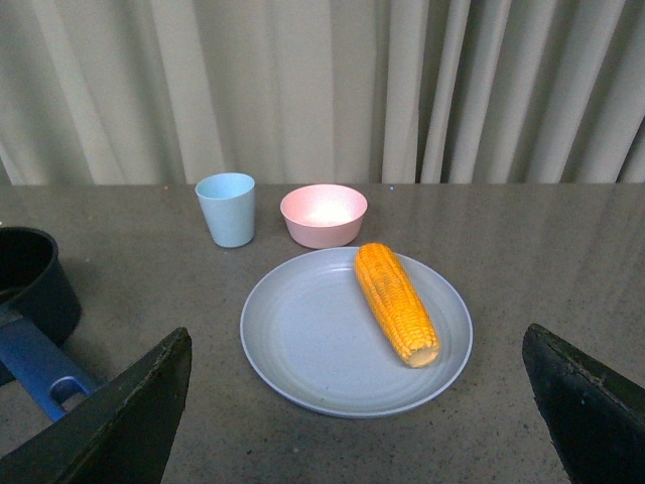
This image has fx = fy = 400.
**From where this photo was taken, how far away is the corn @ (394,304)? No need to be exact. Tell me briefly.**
Around 38cm.

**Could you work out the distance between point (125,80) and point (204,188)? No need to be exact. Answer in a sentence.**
I'd say 26cm.

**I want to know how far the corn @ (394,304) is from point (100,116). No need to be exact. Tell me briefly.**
About 58cm, straight-line.

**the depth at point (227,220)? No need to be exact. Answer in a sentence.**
The depth is 52cm.

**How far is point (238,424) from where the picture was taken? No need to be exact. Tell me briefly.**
Estimated at 33cm.

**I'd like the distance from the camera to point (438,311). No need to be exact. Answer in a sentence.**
The depth is 42cm.

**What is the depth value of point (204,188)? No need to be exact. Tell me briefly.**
Estimated at 54cm.

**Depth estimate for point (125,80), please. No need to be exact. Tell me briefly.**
Around 63cm.

